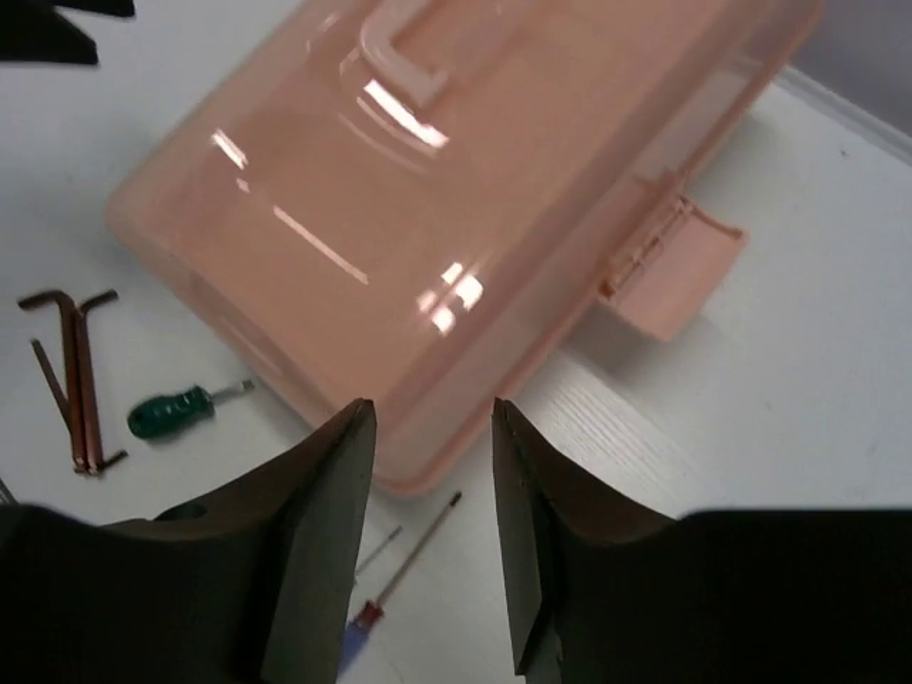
Which of these is nearer to the robot's fingertips: the green cross-tip screwdriver at pixel (166, 413) or the pale lid handle at pixel (403, 74)? -> My pick is the pale lid handle.
